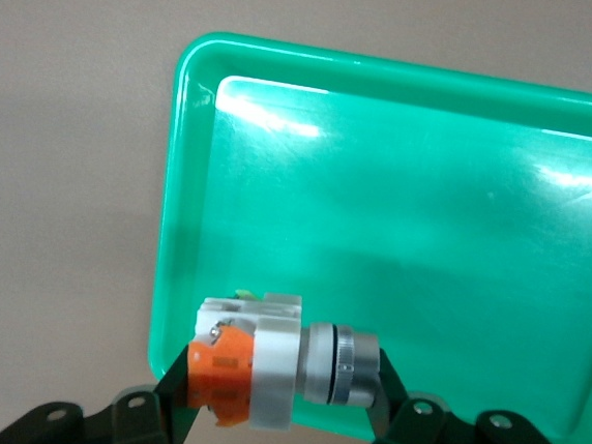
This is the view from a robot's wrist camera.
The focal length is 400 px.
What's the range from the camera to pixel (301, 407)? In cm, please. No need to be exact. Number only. 29
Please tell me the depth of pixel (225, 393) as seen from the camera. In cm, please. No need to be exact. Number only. 13
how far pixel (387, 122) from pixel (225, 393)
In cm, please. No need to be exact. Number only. 20
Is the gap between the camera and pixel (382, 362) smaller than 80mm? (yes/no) no
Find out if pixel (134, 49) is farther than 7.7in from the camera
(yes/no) yes
